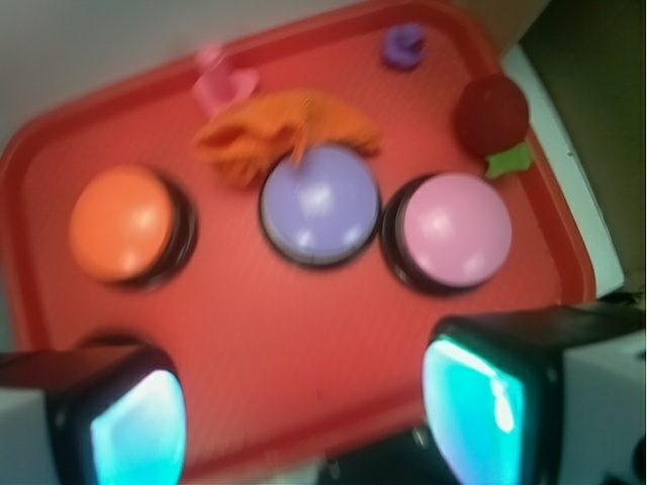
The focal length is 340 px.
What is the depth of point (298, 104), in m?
0.19
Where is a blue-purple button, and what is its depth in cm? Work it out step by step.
Position in the image: (319, 204)
Endpoints: (264, 228), (375, 186)
Size in the image = √((375 − 264)² + (228 − 186)²) = 119 px
Physical size ≈ 7.8 cm
Depth = focal length × physical size / size in the image = 340 × 7.8 / 119 = 22.3 cm
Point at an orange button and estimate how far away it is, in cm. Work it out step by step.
Position in the image: (122, 214)
Endpoints: (121, 166), (121, 280)
Size in the image = 280 − 166 = 114 px
Physical size ≈ 7.8 cm
Depth = focal length × physical size / size in the image = 340 × 7.8 / 114 = 23.3 cm
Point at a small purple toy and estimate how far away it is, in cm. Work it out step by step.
Position in the image: (405, 39)
Endpoints: (403, 24), (403, 69)
Size in the image = 69 − 24 = 45 px
Physical size ≈ 3.2 cm
Depth = focal length × physical size / size in the image = 340 × 3.2 / 45 = 24.2 cm
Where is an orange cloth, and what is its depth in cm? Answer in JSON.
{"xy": [266, 126], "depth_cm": 18.6}
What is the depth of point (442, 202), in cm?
21.1
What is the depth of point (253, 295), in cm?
24.1
